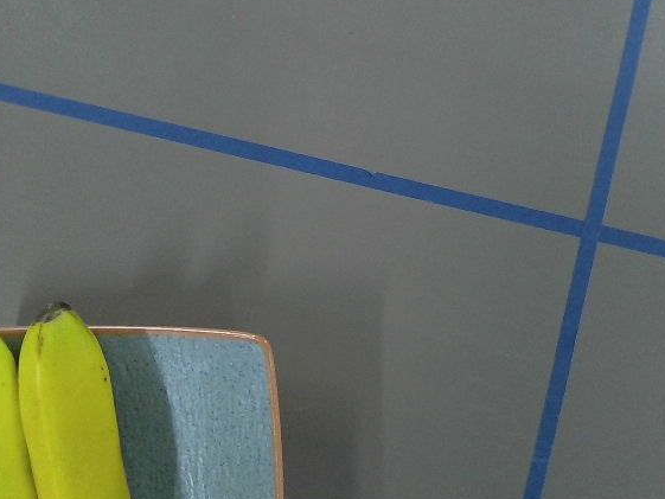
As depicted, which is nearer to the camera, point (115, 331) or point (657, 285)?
point (115, 331)

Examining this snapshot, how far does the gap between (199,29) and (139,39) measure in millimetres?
37

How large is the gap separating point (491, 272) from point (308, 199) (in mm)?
116

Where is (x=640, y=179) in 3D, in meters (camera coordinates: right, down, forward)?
(0.183, -0.042, 0.323)

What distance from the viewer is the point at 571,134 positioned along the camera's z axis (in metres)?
0.325

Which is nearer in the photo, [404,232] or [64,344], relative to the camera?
[64,344]

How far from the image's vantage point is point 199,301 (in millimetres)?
326

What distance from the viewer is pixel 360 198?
0.326 meters

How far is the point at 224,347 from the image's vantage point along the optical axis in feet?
0.862

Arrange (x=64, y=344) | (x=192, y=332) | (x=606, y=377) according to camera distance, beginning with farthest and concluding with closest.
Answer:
1. (x=606, y=377)
2. (x=192, y=332)
3. (x=64, y=344)

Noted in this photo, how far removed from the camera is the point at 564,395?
1.045 ft

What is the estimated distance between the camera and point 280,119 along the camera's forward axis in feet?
1.080

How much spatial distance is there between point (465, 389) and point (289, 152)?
174mm

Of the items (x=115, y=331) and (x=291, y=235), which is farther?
(x=291, y=235)

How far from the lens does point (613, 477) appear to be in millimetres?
316

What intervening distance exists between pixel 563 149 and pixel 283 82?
0.561 feet

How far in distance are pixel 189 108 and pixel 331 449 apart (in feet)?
0.716

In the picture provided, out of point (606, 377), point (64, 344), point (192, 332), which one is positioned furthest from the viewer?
point (606, 377)

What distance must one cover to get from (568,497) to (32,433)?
0.941 feet

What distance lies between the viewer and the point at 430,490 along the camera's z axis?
0.318 metres

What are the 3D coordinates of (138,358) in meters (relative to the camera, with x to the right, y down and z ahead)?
(-0.095, 0.053, 0.270)

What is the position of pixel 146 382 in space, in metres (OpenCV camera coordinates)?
(-0.091, 0.065, 0.272)

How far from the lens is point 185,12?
0.333m
